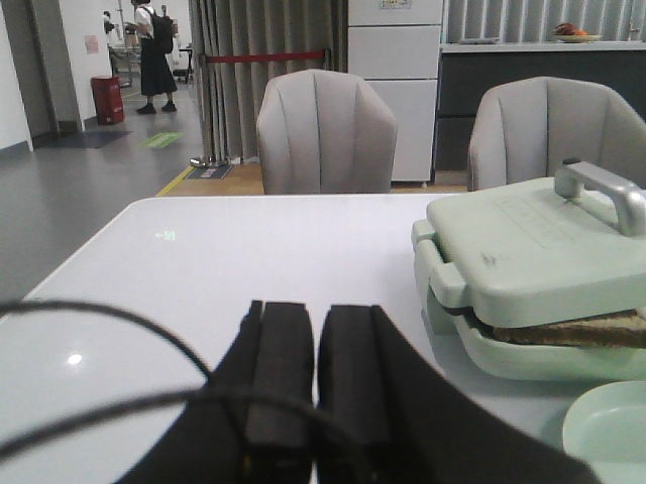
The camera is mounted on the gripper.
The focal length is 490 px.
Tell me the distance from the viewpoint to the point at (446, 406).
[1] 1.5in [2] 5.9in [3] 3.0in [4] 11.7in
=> 3
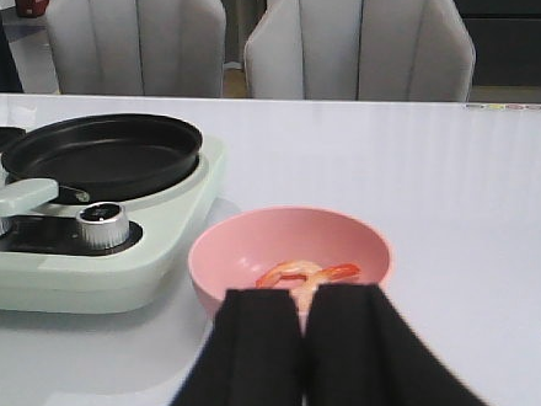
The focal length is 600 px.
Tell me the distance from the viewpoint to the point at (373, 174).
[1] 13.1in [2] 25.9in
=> 2
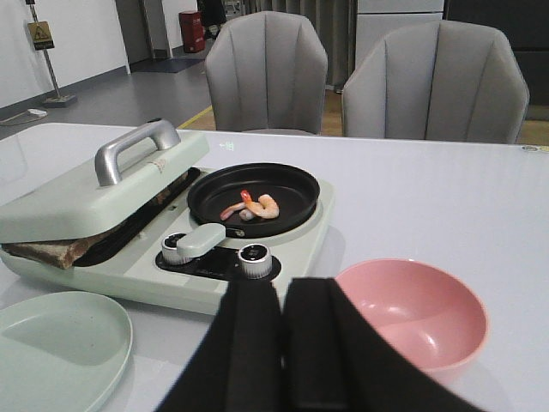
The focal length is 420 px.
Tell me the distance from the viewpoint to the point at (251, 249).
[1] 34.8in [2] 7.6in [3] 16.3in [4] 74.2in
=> 3
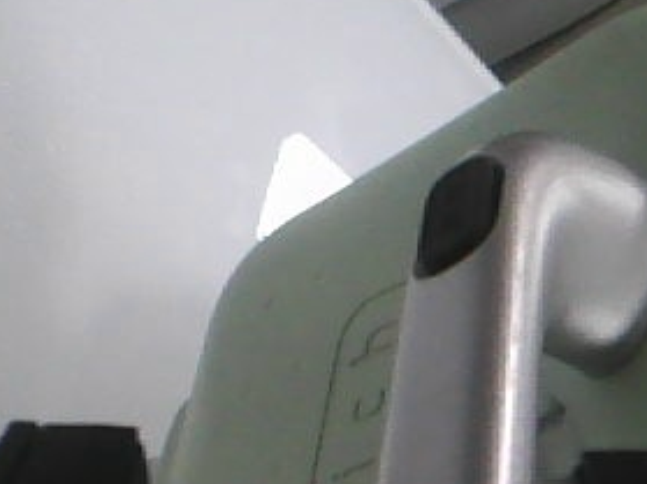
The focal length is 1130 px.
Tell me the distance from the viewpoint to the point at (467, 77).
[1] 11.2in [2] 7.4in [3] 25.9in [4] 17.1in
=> 3
